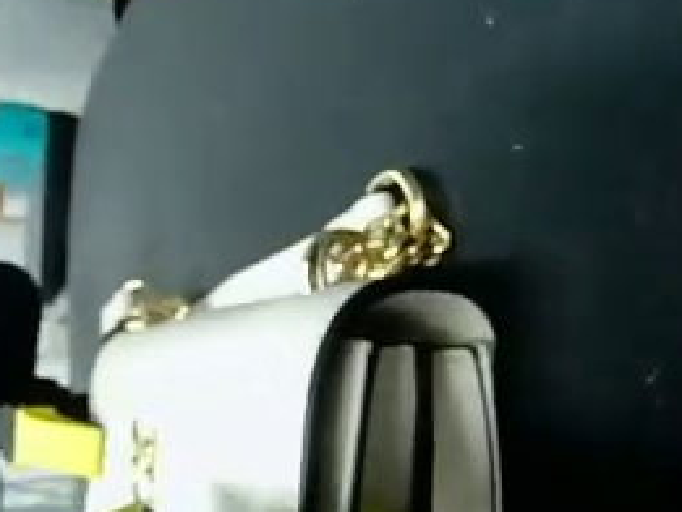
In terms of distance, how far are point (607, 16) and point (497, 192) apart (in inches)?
1.78

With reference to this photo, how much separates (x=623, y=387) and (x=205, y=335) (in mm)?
99

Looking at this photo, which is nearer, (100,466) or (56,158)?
(100,466)

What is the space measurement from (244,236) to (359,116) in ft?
0.278

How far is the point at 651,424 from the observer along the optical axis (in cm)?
8.3

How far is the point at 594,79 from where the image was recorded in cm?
9.7

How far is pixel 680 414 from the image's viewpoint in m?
0.078

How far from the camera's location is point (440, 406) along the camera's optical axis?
10.7 centimetres

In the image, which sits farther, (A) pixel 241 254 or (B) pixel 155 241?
(B) pixel 155 241

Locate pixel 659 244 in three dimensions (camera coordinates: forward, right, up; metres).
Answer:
(0.085, 0.056, 0.003)

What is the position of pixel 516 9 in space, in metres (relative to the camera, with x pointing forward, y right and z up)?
(0.113, 0.041, 0.055)

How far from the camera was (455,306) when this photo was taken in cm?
10.7

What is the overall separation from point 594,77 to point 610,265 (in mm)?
36

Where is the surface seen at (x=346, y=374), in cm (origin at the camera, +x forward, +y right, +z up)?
(9.8, 0.1, -2.1)

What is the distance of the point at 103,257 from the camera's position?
490mm

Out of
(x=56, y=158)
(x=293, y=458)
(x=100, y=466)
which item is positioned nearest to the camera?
(x=293, y=458)

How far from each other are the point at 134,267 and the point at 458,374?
324 millimetres

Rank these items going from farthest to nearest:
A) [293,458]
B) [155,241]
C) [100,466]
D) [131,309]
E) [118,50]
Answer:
[118,50]
[155,241]
[131,309]
[100,466]
[293,458]

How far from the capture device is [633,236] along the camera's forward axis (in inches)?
3.53

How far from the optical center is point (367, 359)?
0.098 m

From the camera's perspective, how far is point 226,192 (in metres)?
0.244

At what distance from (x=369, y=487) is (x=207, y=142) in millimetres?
209
